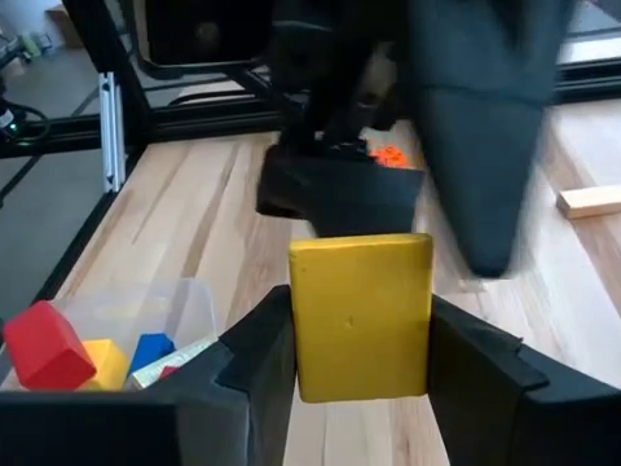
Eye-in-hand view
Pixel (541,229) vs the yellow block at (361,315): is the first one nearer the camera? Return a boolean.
False
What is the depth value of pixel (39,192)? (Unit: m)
The depth is 2.006 metres.
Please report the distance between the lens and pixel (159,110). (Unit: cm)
Roughly 63.3 centimetres.
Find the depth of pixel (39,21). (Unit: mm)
3388 millimetres.
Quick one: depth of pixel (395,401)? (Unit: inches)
Its depth is about 11.4 inches.
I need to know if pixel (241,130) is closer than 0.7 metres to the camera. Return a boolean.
True
